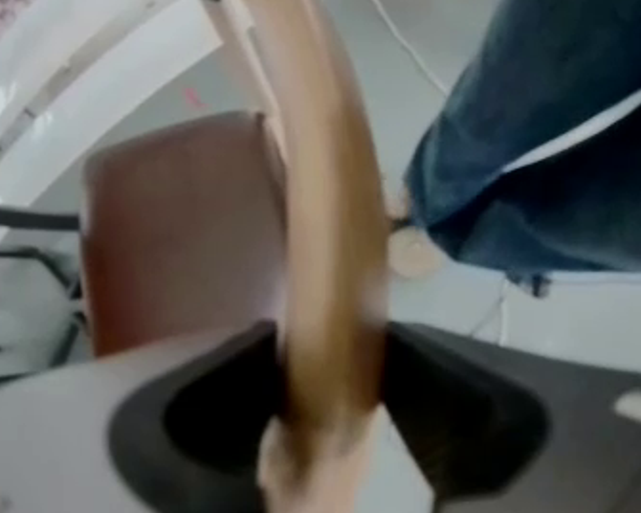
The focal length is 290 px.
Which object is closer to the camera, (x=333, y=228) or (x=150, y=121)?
(x=333, y=228)

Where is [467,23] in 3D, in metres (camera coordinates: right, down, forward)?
(0.566, -0.836, 0.763)

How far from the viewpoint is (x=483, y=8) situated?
0.752 meters

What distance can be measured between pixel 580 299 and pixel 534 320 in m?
0.193

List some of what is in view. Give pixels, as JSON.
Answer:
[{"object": "rail", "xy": [312, 209]}]

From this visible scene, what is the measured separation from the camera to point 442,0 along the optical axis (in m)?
0.763

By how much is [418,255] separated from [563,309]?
0.512 m

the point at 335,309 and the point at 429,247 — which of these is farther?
the point at 429,247

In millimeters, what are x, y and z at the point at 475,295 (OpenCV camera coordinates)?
(444, 129, 793)

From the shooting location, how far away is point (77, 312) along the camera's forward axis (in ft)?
2.759

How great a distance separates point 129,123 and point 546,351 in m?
1.566

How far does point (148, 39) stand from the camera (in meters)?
1.055

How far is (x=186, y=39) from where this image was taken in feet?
3.469

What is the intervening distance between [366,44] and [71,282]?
1303 millimetres

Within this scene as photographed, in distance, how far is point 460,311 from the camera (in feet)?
2.624

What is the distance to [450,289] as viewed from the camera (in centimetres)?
80.5

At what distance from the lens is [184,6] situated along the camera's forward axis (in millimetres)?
1025
